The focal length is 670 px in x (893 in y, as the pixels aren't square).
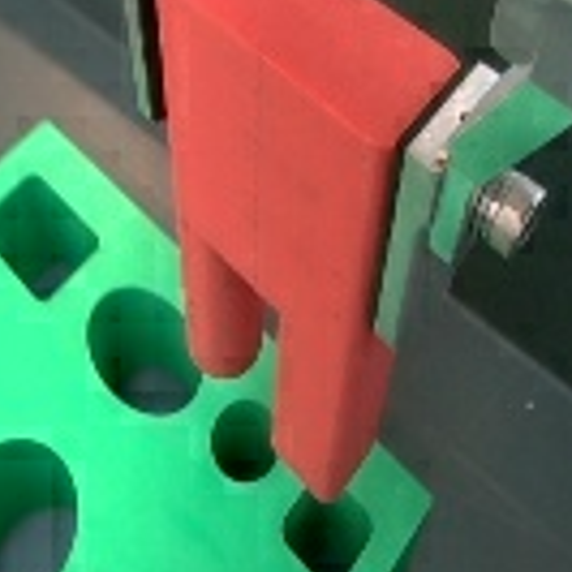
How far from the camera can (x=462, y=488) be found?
298 millimetres

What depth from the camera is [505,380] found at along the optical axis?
323 millimetres

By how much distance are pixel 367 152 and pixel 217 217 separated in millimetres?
51

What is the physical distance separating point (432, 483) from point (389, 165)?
8.29 inches

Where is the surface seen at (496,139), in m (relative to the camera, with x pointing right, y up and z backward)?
(0.031, 0.016, -0.101)

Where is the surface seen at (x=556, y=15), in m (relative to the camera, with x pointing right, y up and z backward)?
(0.034, 0.026, -0.088)

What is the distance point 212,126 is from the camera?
0.14 m

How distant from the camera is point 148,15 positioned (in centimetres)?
14.0

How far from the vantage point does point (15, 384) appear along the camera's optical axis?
0.26 metres

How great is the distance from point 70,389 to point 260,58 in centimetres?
17.6

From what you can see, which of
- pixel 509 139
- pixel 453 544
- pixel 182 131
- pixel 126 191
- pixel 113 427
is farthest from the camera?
pixel 126 191

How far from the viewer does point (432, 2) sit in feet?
0.92

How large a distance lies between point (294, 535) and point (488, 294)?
135 millimetres

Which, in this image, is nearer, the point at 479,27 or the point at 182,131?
the point at 182,131

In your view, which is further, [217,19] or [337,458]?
[337,458]

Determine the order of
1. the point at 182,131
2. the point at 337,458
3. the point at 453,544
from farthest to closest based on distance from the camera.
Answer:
the point at 453,544
the point at 337,458
the point at 182,131

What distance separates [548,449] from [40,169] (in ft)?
0.83

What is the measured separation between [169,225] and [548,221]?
0.19 m

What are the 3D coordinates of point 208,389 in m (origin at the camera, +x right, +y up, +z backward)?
(-0.030, -0.030, -0.261)

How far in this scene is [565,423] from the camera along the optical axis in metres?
0.31

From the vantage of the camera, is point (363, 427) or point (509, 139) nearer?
point (509, 139)

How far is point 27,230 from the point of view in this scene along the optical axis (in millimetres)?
327

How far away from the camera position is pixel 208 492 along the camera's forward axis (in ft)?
0.79
